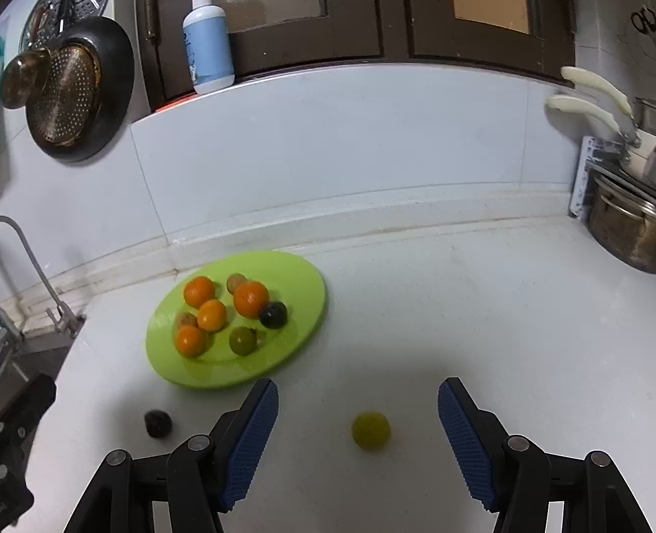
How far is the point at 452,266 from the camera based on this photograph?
36.2cm

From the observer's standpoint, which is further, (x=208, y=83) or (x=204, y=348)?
(x=208, y=83)

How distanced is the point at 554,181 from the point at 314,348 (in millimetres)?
502

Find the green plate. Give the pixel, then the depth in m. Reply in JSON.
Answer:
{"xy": [304, 316], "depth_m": 0.301}

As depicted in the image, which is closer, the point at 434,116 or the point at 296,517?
the point at 296,517

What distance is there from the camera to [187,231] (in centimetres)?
43.7

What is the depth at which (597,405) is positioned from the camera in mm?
168

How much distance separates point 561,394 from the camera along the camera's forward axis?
190mm

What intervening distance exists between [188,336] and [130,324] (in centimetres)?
16.5

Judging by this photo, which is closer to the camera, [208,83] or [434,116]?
[208,83]

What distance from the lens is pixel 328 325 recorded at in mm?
309

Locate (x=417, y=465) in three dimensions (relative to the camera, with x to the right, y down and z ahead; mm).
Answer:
(61, 140, 176)

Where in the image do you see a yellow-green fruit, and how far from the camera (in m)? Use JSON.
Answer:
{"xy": [371, 430], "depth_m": 0.187}

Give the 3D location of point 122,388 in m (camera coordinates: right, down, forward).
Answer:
(-0.238, 0.128, 0.269)

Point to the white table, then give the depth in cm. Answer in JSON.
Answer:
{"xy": [503, 356], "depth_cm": 24.0}

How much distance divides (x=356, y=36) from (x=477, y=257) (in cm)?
36.8

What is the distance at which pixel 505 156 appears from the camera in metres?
0.41

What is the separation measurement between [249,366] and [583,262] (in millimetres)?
461

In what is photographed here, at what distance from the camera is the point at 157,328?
32.0cm

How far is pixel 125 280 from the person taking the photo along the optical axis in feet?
1.48
